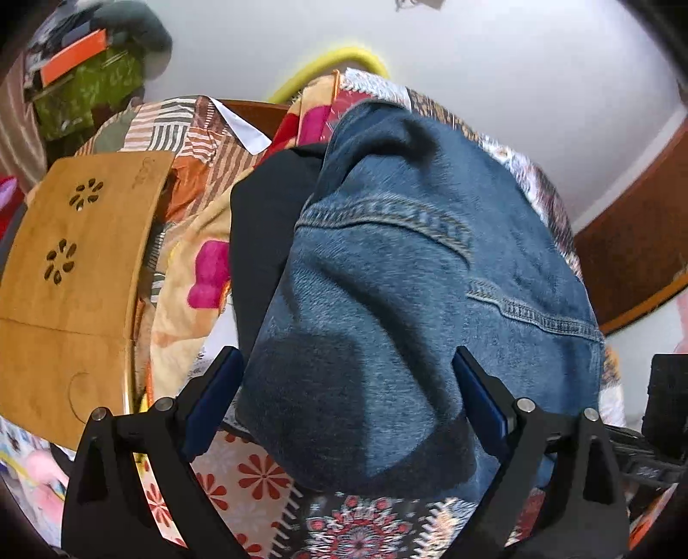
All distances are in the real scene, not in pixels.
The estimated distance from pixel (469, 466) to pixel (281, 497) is 13.9 centimeters.
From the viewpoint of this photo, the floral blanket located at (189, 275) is 27.2 centimeters away.
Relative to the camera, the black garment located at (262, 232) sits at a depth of 17.6 centimeters.
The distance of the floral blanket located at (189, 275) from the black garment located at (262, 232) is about 16.1 centimeters.
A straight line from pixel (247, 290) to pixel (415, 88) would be 124.6 centimeters long.
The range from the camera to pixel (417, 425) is 8.7 centimeters.
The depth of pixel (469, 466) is 8.4 centimeters.
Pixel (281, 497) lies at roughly 13.9 centimeters from the camera.
